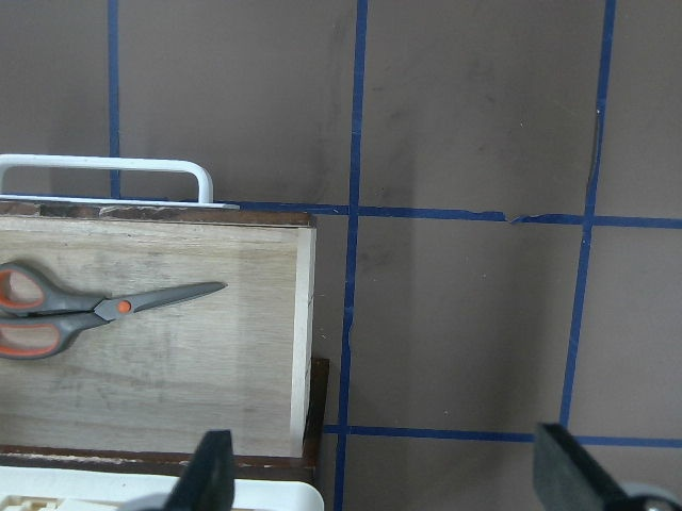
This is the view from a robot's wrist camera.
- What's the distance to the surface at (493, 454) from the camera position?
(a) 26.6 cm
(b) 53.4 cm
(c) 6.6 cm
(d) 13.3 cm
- b
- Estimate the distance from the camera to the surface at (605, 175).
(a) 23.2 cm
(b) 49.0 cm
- b
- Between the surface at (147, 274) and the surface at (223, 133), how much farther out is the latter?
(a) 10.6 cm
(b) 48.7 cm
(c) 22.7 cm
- a
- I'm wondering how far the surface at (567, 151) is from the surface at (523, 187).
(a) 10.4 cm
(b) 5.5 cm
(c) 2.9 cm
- b
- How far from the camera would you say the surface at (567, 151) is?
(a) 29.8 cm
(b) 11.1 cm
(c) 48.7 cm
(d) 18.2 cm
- c
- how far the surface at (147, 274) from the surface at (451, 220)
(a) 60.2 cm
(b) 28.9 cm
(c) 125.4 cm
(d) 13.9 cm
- b
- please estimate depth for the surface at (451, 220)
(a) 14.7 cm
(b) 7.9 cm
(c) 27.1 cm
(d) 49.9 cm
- d
